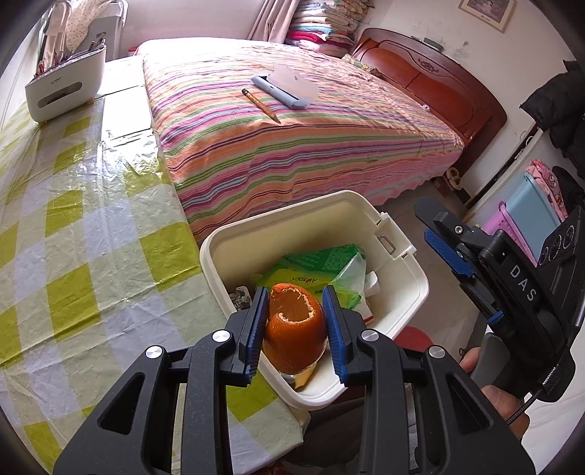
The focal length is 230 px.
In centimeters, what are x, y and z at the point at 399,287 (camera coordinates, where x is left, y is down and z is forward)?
(-14.0, 6.2, 27.1)

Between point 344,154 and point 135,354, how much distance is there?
527mm

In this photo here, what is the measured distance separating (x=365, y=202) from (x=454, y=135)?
165.8 centimetres

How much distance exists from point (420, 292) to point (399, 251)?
6.1 cm

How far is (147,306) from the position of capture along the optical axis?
0.138 metres

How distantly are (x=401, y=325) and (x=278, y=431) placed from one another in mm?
150

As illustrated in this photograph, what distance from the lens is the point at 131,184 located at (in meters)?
0.193

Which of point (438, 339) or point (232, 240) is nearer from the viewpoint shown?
point (232, 240)

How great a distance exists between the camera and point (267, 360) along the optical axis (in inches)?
5.59

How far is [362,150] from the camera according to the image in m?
0.529

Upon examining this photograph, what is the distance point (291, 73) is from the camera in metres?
0.403

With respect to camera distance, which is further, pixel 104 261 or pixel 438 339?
pixel 438 339

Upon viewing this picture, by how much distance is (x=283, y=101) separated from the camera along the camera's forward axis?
387 millimetres

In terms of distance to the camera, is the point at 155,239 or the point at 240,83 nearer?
the point at 155,239

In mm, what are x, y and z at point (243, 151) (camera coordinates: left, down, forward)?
(75, -132, 314)

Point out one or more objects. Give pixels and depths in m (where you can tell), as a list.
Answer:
- hollow curled cup (295, 329): 0.091 m
- green-checked plastic tablecloth (73, 226)
- cream rectangular plastic bin (409, 256): 0.254 m

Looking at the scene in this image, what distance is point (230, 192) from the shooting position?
0.337 meters

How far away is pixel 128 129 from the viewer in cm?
24.1
